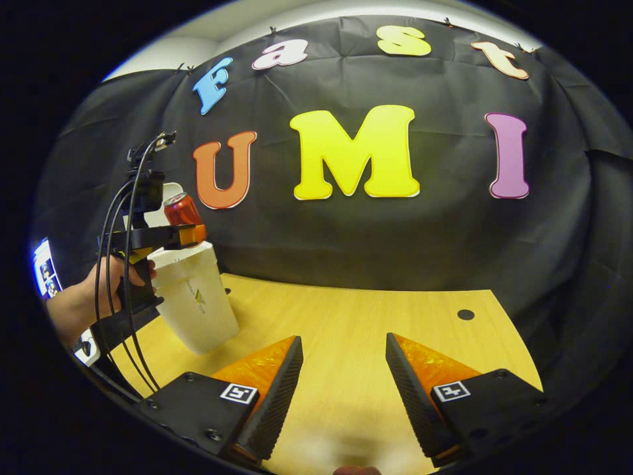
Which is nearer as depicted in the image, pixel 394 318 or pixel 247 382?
pixel 247 382

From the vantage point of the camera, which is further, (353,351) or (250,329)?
(250,329)

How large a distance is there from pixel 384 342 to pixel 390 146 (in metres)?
0.587

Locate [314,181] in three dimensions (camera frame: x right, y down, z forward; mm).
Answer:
(-8, -186, 598)

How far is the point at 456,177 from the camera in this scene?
460mm

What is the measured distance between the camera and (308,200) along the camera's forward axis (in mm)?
624

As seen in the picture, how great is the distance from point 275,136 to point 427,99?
0.487m

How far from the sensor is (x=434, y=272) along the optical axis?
59.8 cm

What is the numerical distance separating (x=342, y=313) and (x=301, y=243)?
282 mm

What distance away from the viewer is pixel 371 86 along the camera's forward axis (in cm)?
46.7

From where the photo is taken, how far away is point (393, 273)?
64.3 centimetres

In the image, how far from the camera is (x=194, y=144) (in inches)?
28.69

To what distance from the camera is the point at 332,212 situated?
0.611m

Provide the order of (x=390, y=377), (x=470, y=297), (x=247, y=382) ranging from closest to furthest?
(x=247, y=382), (x=390, y=377), (x=470, y=297)

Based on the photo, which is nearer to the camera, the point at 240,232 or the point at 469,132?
the point at 469,132

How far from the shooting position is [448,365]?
79mm

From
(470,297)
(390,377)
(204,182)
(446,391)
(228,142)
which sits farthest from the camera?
(204,182)

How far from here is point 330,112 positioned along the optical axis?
1.732ft

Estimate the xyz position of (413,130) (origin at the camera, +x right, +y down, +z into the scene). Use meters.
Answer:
(0.252, -0.335, 0.464)

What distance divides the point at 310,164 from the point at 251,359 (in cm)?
58.1

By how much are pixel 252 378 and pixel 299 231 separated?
1.949ft

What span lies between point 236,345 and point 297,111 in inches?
31.55

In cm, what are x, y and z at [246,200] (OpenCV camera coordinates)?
(-24.6, -14.6, 69.7)
